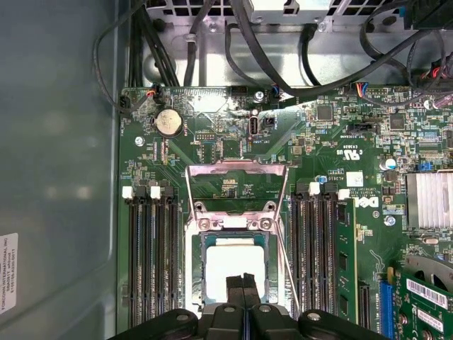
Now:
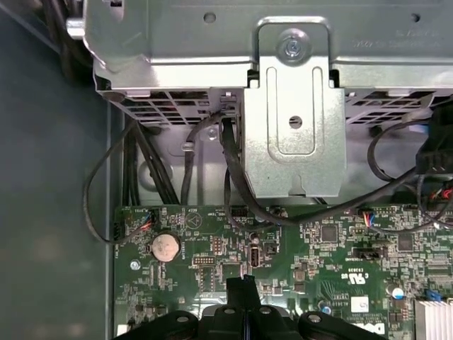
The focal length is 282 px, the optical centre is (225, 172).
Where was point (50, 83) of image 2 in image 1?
out of view
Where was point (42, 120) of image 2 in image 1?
out of view
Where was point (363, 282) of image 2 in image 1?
[357, 158]
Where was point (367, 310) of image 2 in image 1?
[361, 185]
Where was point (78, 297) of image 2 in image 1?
[87, 141]
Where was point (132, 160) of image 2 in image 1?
[138, 52]
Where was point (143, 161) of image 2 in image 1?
[148, 54]
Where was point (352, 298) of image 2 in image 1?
[348, 173]
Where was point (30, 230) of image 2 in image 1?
[47, 33]
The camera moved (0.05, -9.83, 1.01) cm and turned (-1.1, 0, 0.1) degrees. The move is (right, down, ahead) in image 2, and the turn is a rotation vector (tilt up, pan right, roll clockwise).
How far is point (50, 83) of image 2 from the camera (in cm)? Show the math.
In image 1: out of view, so can't triangulate
Estimated depth ≈ 14.3 cm
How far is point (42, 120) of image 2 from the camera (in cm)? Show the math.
In image 1: out of view, so can't triangulate
Estimated depth ≈ 13.6 cm
